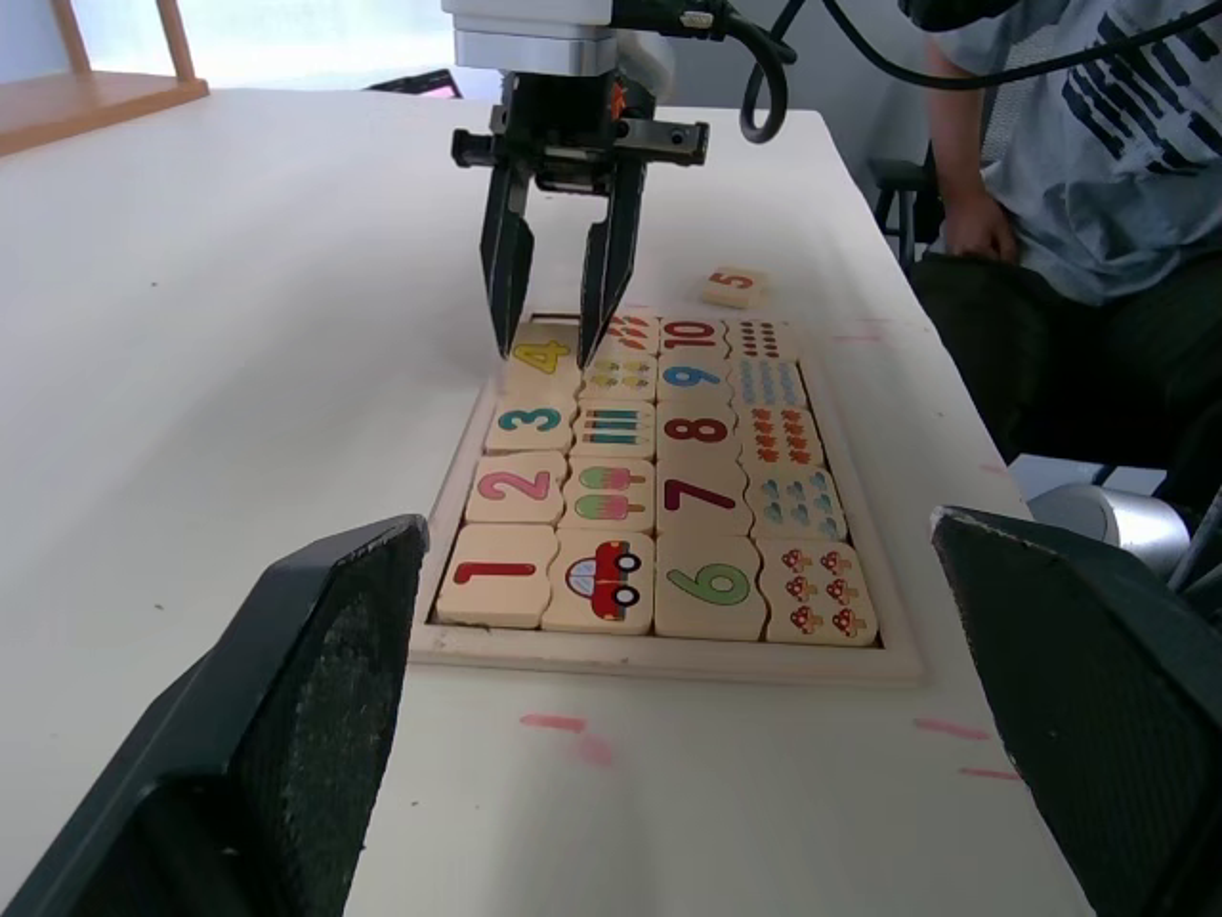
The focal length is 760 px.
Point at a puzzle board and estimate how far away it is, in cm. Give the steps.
Location: (655, 511)
Endpoints: (446, 482), (865, 503)
Size in the image = sqrt((865 - 446)^2 + (503 - 482)^2) = 420 px
True size ≈ 13.0 cm
Depth = focal length * true size / size in the image = 760 * 13.0 / 420 = 23.5 cm
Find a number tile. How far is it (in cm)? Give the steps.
Location: (600, 574)
Endpoints: (550, 579), (653, 584)
Size in the image = sqrt((653 - 550)^2 + (584 - 579)^2) = 103 px
True size ≈ 2.7 cm
Depth = focal length * true size / size in the image = 760 * 2.7 / 103 = 19.9 cm
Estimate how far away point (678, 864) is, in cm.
14.2
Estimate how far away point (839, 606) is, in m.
0.19
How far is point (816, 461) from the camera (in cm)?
24.6
